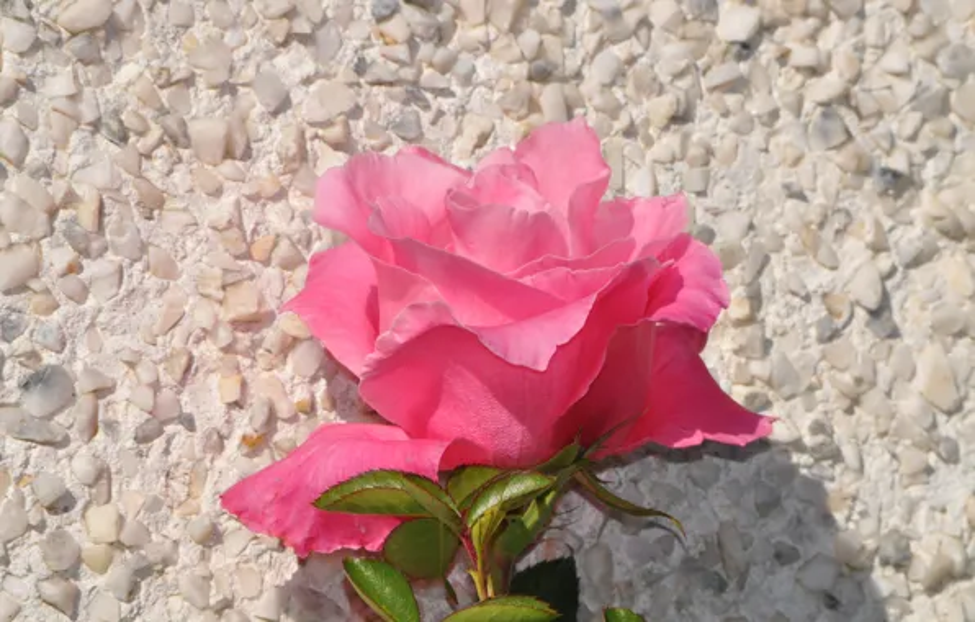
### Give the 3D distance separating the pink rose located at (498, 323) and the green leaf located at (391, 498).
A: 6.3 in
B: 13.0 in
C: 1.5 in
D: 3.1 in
C

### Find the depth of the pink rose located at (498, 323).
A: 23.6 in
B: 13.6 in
B

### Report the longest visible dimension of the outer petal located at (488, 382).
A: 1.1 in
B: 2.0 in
B

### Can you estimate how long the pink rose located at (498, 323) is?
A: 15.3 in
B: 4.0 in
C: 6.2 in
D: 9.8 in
B

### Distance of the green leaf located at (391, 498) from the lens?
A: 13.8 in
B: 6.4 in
A

